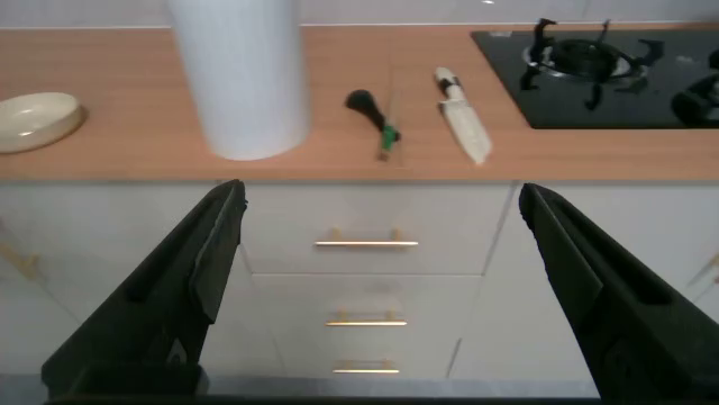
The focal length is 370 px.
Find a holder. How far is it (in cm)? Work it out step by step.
Location: (240, 77)
Endpoints: (189, 83), (305, 67)
Apparent size = √((305 − 189)² + (83 − 67)²) = 117 px
True size ≈ 13.2 cm
Depth = focal length × true size / apparent size = 370 × 13.2 / 117 = 41.7 cm
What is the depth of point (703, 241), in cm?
51.8
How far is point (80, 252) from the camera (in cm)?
59.3
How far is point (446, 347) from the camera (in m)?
0.778
